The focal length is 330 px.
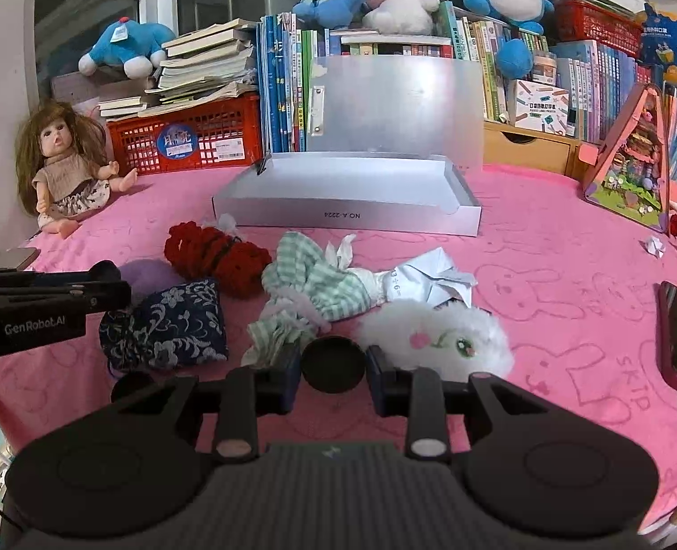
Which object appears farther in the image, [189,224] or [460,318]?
[189,224]

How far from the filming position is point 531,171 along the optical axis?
535mm

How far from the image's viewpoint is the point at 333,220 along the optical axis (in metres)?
0.349

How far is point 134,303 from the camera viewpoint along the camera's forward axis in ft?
0.641

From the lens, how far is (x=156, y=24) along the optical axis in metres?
0.530

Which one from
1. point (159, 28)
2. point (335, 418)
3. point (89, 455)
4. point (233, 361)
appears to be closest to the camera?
point (89, 455)

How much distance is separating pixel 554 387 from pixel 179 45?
75.0cm

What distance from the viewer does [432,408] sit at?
7.2 centimetres

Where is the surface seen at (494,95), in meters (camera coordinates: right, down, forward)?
(0.315, -0.358, 0.545)

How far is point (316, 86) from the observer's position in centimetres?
53.8

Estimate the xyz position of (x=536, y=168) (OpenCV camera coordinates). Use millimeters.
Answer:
(386, -205, 543)

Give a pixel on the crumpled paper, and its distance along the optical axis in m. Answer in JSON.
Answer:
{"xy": [430, 279], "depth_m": 0.206}

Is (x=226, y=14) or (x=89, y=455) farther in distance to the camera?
(x=226, y=14)

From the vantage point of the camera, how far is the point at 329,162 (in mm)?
523

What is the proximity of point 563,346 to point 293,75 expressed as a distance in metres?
0.589

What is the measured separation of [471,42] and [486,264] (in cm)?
50.1

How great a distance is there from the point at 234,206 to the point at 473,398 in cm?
33.4

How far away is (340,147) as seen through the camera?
563mm

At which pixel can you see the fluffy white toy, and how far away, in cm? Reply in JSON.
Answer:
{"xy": [448, 337], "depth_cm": 16.4}

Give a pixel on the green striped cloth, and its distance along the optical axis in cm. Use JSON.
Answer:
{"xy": [318, 283], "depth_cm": 20.6}
